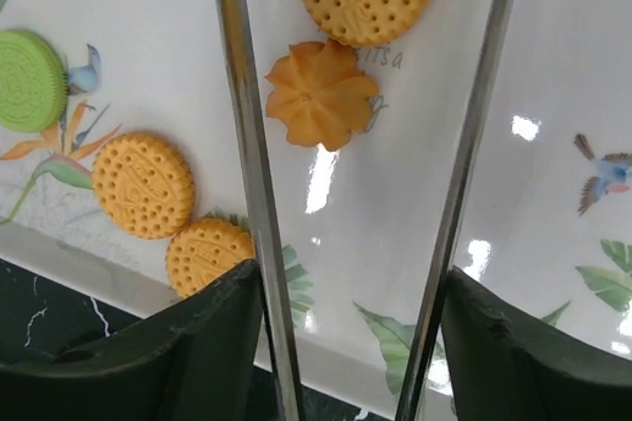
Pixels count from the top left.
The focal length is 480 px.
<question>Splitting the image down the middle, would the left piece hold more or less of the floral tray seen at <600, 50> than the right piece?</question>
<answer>Less</answer>
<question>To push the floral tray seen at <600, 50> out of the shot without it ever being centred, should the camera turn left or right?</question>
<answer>Left</answer>
